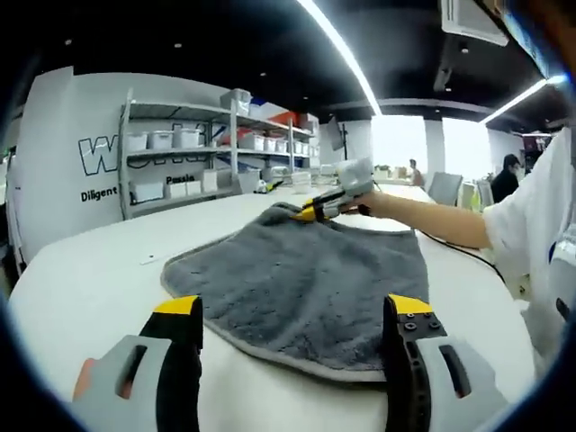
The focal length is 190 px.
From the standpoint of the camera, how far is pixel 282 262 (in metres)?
0.240

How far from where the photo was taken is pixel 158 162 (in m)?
2.019

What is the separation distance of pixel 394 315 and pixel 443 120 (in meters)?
6.506

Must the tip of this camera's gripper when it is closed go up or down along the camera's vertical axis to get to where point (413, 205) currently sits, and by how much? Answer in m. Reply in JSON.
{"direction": "up", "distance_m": 0.070}

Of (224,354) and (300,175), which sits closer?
(224,354)

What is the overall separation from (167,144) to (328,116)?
197.95 inches

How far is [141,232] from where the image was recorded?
437 millimetres

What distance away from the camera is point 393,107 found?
440.4cm

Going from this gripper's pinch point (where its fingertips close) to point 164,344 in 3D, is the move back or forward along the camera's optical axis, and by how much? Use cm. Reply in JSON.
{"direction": "back", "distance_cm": 7.0}

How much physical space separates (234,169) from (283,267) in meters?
2.369

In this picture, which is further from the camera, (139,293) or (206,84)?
(206,84)

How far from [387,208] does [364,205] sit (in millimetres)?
54

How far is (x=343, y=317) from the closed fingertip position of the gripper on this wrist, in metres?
0.056

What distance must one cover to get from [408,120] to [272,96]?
4101 mm

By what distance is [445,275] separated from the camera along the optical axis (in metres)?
0.192

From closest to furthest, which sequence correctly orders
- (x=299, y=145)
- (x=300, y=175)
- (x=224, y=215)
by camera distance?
1. (x=224, y=215)
2. (x=300, y=175)
3. (x=299, y=145)

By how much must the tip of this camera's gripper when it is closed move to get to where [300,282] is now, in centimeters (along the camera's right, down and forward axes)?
(1.1, 2.0, 7.0)

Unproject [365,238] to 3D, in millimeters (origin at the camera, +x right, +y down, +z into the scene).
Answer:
(128, 39, 312)

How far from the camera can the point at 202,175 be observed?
235.1 cm

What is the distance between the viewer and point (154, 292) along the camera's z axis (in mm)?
183

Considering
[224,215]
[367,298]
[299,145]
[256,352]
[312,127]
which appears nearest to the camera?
[256,352]

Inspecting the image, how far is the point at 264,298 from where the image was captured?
171 millimetres

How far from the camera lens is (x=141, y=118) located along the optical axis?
162.5 centimetres

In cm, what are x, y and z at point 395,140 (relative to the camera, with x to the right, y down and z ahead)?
(320.4, -231.1, 496.4)

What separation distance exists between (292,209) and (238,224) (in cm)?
16.1

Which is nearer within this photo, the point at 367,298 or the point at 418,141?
the point at 367,298

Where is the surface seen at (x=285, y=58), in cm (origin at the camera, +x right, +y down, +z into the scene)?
(-10.0, -250.8, 227.5)
